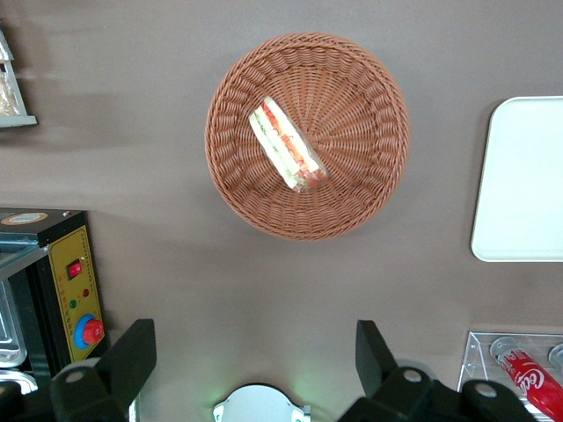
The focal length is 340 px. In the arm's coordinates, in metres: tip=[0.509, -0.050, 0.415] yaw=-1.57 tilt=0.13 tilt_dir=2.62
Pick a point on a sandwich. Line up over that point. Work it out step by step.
Sandwich: at (287, 145)
Going straight down, the gripper lands at: (291, 178)
Offset right in the image ≈ -0.001 m
Offset up in the image ≈ 0.061 m
Image right, in the arm's axes = (cos(yaw), sin(yaw)) = (cos(-1.57), sin(-1.57)) = (0.001, -1.000)
Image up, in the arm's axes = (-sin(yaw), cos(yaw)) = (1.000, 0.001)
Move = offset right × image right + offset up × image up = -0.001 × (0.001, -1.000) + 0.061 × (1.000, 0.001) = (0.061, 0.001) m
Goal = tip + move = (0.509, -0.050) + (0.061, 0.001) = (0.570, -0.049) m
Length of the move = √(0.061² + 0.001²) = 0.061 m
Lined up to begin with (within 0.02 m)? 0.061 ≥ 0.02, so no
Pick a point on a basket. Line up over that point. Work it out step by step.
Basket: at (369, 175)
Going straight down, the gripper lands at: (291, 178)
Offset right in the image ≈ 0.124 m
Offset up in the image ≈ 0.008 m
Image right, in the arm's axes = (cos(yaw), sin(yaw)) = (cos(-1.57), sin(-1.57)) = (0.001, -1.000)
Image up, in the arm's axes = (-sin(yaw), cos(yaw)) = (1.000, 0.001)
Move = offset right × image right + offset up × image up = 0.124 × (0.001, -1.000) + 0.008 × (1.000, 0.001) = (0.008, -0.124) m
Goal = tip + move = (0.509, -0.050) + (0.008, -0.124) = (0.517, -0.174) m
Length of the move = √(0.008² + (-0.124)²) = 0.124 m
Lined up to begin with (within 0.02 m)? 0.124 ≥ 0.02, so no
